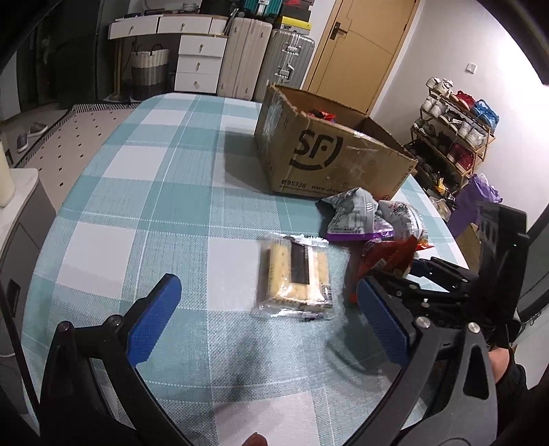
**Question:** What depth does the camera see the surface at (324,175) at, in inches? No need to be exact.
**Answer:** 11 inches

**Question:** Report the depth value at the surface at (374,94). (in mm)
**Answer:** 2229 millimeters

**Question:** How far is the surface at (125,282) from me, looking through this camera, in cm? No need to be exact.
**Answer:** 16 centimeters

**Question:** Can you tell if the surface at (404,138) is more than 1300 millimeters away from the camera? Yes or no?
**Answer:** yes

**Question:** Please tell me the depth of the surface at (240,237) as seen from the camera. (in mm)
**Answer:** 240 millimeters

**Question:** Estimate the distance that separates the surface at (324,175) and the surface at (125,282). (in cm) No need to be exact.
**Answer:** 27 centimeters

